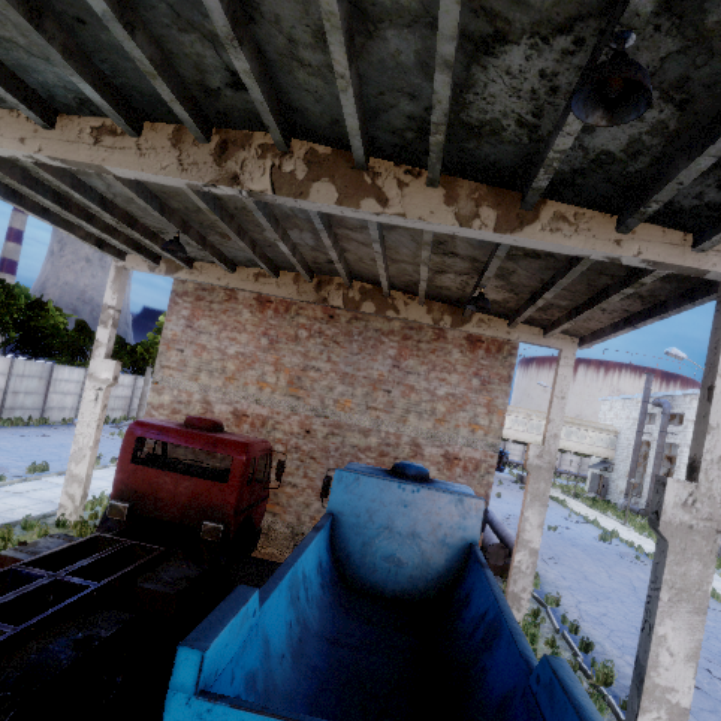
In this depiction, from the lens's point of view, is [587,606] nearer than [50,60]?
No

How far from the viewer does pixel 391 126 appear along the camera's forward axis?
6.02m

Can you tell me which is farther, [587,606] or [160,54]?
[587,606]

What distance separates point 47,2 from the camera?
5240 millimetres

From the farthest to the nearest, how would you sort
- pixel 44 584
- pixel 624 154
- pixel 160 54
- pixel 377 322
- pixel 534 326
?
pixel 377 322
pixel 534 326
pixel 44 584
pixel 160 54
pixel 624 154

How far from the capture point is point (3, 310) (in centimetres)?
2889

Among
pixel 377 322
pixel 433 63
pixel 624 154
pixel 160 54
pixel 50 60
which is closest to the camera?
pixel 433 63

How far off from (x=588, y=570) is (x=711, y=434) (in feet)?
54.0

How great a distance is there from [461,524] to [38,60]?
8919 millimetres

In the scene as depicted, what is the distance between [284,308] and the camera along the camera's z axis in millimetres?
14680

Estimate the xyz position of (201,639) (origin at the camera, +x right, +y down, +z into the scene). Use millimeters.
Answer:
(-1056, 1869, 3120)

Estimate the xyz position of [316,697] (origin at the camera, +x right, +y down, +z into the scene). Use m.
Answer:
(-0.47, 3.67, 4.98)

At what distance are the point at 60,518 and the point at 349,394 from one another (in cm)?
900

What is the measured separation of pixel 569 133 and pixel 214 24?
3.49 meters

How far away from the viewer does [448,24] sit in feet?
12.8

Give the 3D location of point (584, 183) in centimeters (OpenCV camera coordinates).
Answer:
(276, -215, 591)

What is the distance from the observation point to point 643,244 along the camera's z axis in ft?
20.3

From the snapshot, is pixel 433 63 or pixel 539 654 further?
pixel 539 654

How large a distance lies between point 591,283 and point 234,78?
22.5ft

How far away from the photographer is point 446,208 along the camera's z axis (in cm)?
652

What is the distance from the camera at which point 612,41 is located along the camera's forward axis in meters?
3.55

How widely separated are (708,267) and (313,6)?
18.0 feet

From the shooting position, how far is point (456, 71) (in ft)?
15.7
